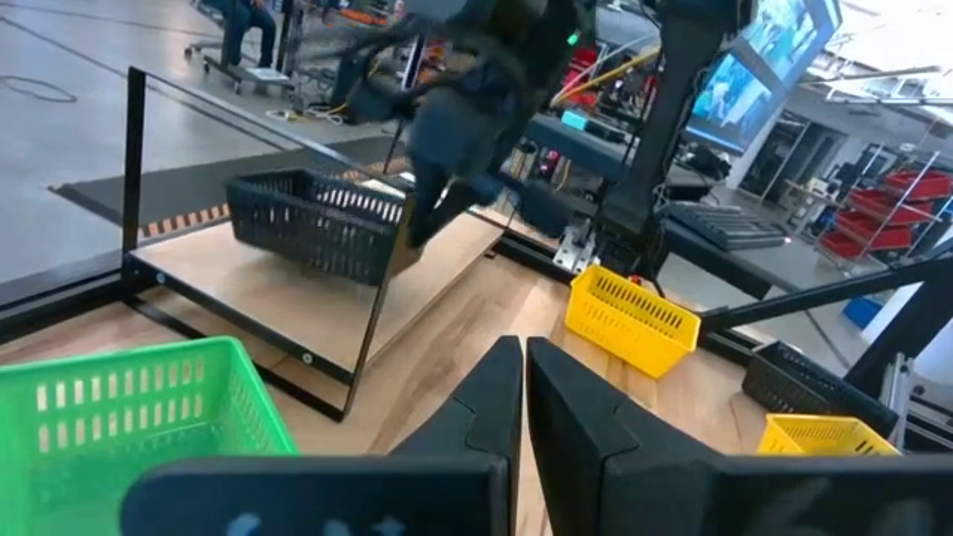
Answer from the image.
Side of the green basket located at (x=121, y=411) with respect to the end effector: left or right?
left
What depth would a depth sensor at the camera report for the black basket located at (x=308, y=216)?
about 356 millimeters
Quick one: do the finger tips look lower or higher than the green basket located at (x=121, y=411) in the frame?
higher
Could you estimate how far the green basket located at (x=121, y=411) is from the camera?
about 268 millimeters
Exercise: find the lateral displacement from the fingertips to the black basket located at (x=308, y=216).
left: 138 millimeters
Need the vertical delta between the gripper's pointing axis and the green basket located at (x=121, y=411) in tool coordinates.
down: 109 millimeters
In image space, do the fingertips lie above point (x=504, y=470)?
yes
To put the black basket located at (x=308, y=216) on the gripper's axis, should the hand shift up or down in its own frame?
down
